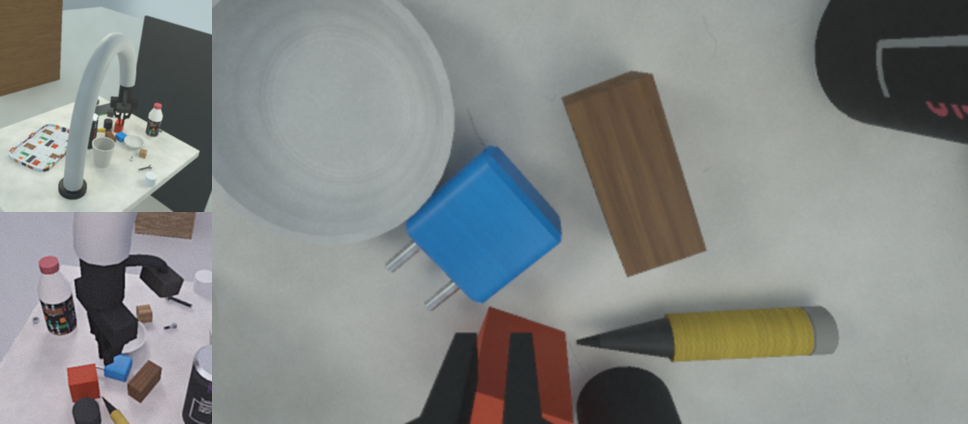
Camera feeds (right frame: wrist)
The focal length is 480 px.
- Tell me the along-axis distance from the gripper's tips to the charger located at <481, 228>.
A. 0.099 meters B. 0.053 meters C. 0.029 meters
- C
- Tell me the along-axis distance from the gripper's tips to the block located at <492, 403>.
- 0.006 meters
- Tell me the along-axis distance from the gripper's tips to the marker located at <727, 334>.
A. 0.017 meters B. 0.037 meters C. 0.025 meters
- B
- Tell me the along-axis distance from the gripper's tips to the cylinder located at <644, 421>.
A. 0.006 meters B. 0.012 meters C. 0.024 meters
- C
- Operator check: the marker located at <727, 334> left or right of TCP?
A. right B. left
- A
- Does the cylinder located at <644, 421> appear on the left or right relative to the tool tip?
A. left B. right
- B
